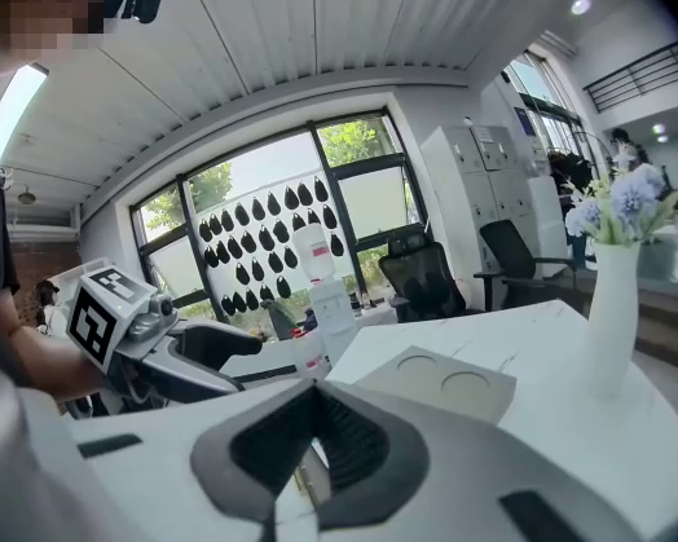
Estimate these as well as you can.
[request] 3 m: is the point at (264,249) farther than that from the camera?
A) Yes
B) No
[reply] B)
[request] 1.1 m: is the point at (164,250) farther than that from the camera?
A) Yes
B) No
[reply] A)
[request] 3 m: is the point at (415,223) farther than that from the camera?
A) Yes
B) No
[reply] B)
[request] 0.9 m: is the point at (259,272) farther than that from the camera?
A) No
B) Yes
[reply] B)
[request] 1 m: is the point at (375,192) farther than that from the camera?
A) Yes
B) No
[reply] A)
[request] 3.7 m: is the point at (268,192) farther than that from the camera?
A) Yes
B) No
[reply] B)
